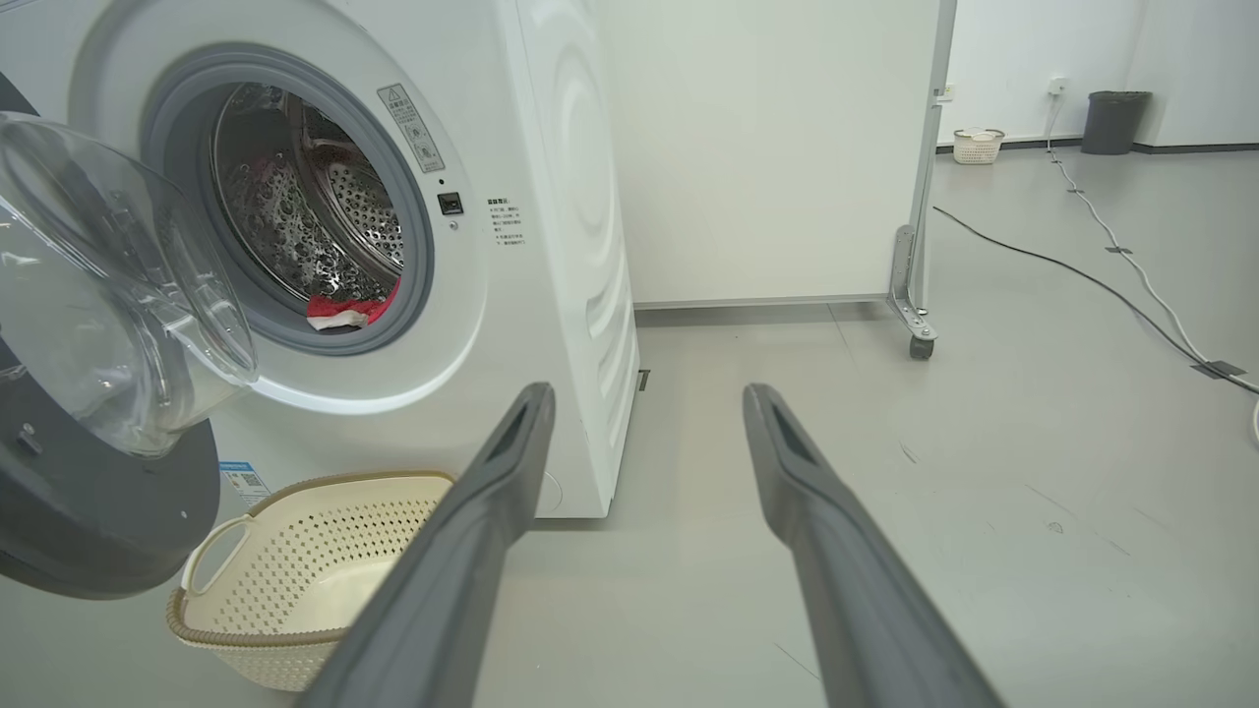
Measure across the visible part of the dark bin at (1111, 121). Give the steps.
Physical span ≈ 22.9 cm
Edges: (1087, 118), (1138, 125)
Apparent span = sqrt((1138 - 1087)^2 + (125 - 118)^2) = 51 px
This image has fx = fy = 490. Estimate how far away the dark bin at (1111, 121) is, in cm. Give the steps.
Depth = focal length * physical span / apparent span = 490 * 22.9 / 51 = 220.0 cm
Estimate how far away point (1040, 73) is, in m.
2.25
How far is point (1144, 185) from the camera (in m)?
1.79
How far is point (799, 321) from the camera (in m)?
1.18
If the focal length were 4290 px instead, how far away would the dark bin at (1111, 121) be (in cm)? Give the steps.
Depth = focal length * physical span / apparent span = 4290 * 22.9 / 51 = 1926.3 cm
